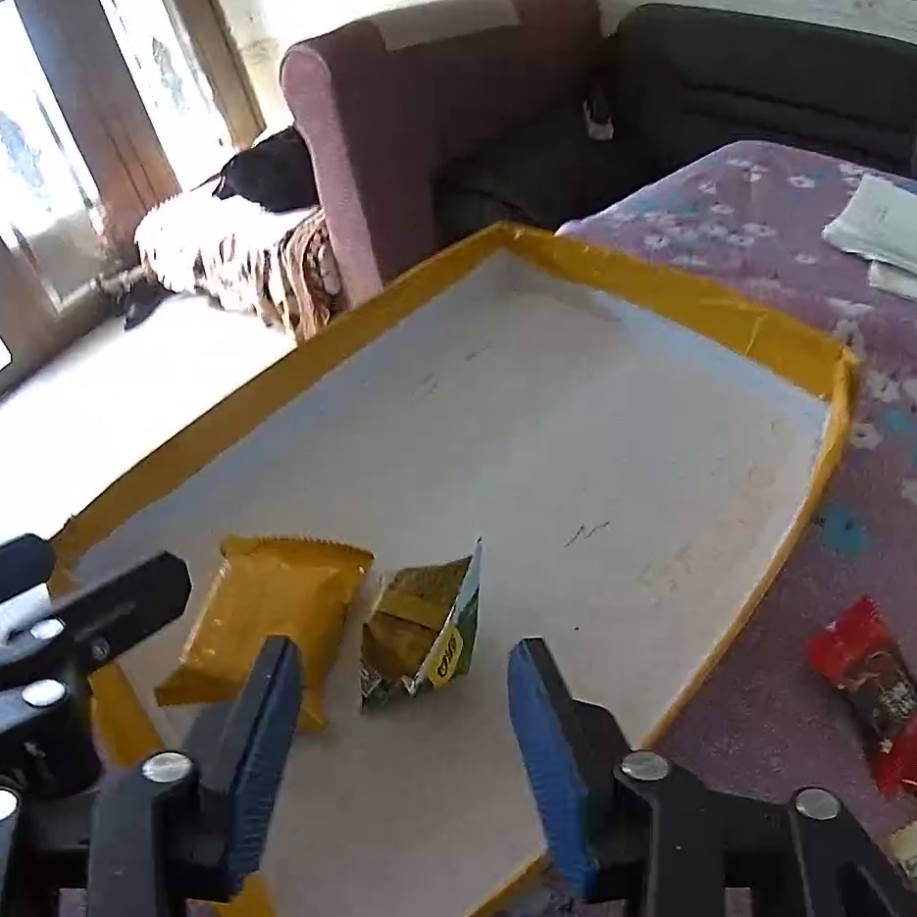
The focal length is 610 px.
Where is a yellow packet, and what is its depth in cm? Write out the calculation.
Pixel: (268, 618)
Edges: (201, 611), (338, 648)
Size in the image = √((338 − 201)² + (648 − 611)²) = 142 px
Actual size ≈ 5.1 cm
Distance from the camera = focal length × actual size ÷ size in the image = 610 × 5.1 ÷ 142 = 21.9 cm
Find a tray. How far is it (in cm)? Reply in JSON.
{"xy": [758, 333], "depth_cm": 24.4}
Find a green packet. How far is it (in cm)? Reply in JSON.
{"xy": [420, 633], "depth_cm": 17.1}
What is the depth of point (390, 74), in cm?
102.7
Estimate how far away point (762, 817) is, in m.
0.066
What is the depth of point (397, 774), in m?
0.184
